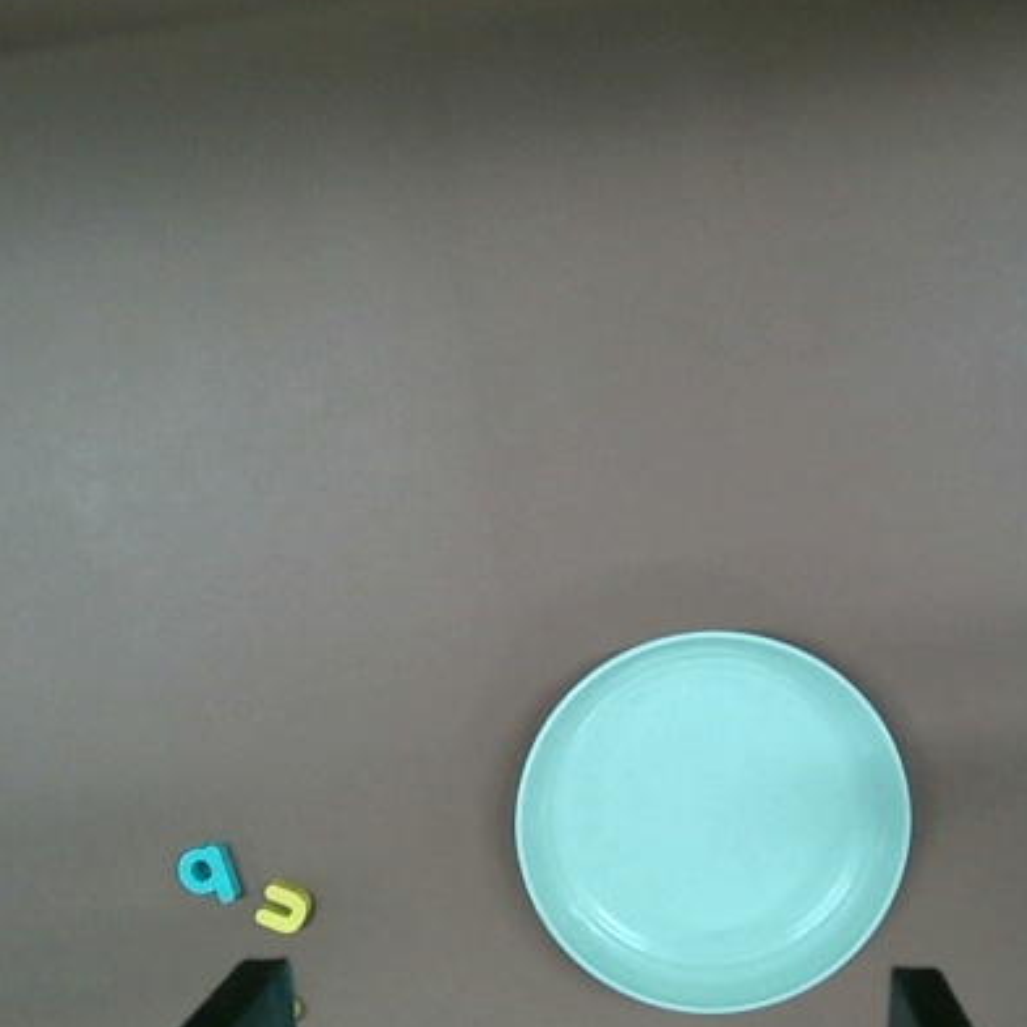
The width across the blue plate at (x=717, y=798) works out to 0.20 meters.
